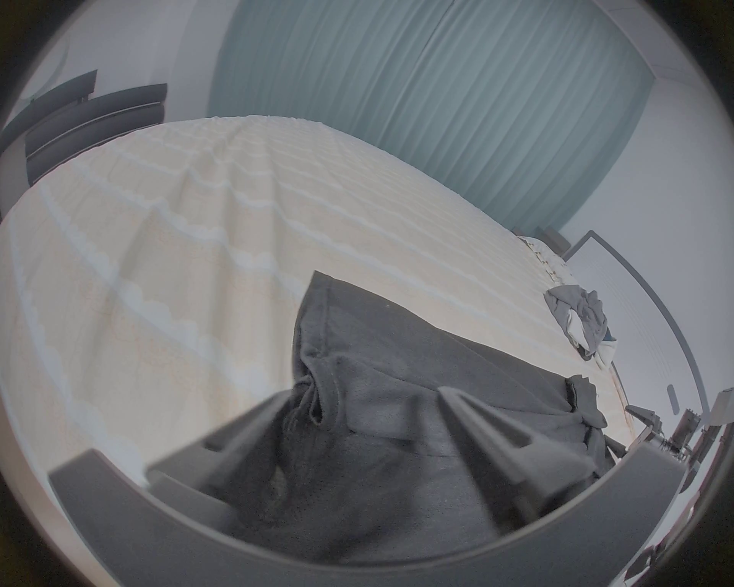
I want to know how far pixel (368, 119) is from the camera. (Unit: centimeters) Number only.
109.8
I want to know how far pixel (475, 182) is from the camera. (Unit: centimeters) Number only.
123.8
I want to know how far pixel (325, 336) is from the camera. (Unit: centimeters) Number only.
12.1
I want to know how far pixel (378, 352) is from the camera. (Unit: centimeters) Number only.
12.6
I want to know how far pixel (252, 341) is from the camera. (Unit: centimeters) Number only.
10.6
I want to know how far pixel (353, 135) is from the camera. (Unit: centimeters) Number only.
118.9
